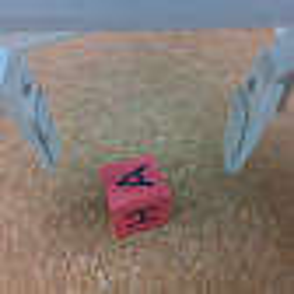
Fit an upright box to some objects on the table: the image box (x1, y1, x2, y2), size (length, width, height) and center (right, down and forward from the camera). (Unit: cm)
- red letter cube: [102, 154, 172, 238], [3.6, 3.5, 3.6], [-0.9, 3.2, 23.4] cm

